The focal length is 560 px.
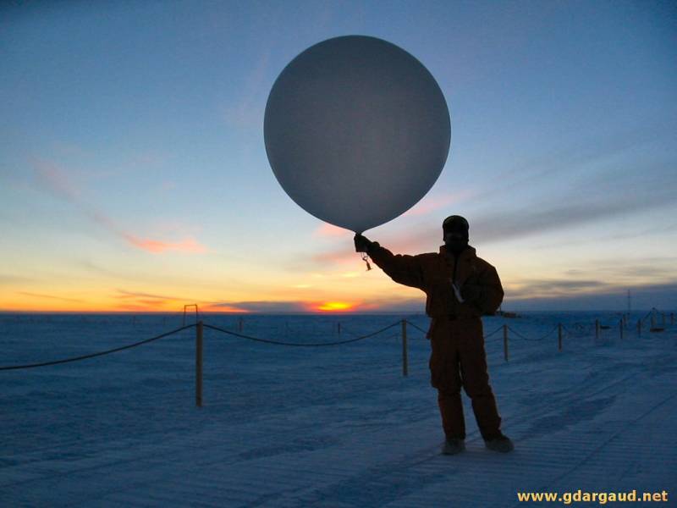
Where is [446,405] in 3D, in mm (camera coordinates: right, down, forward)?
(799, 1119, 4176)

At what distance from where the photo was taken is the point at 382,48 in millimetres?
4133

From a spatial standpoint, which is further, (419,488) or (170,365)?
(170,365)

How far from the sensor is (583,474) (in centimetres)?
353

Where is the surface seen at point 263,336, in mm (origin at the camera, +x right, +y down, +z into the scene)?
(-3715, 4093, 27969)

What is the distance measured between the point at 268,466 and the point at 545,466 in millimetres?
1865

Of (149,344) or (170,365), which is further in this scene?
(149,344)

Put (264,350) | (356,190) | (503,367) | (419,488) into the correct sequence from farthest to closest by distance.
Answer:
1. (264,350)
2. (503,367)
3. (356,190)
4. (419,488)

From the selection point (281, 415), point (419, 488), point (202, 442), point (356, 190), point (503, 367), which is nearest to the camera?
point (419, 488)

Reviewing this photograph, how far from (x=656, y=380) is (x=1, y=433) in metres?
8.75

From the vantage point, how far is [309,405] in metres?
6.79

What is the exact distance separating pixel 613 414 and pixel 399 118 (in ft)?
13.0

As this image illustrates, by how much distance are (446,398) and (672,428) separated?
2343mm

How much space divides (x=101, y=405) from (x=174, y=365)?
543cm

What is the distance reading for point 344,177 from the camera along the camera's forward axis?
3.97m

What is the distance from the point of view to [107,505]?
3.12 m

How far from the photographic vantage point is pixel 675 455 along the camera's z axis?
13.1 feet

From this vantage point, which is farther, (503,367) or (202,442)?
(503,367)

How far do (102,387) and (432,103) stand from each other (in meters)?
7.04

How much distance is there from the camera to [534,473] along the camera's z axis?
3.56 metres

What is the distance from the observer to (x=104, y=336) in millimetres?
26219

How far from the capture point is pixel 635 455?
13.1 feet

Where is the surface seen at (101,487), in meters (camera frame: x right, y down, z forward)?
(-1.46, 1.43, 3.47)
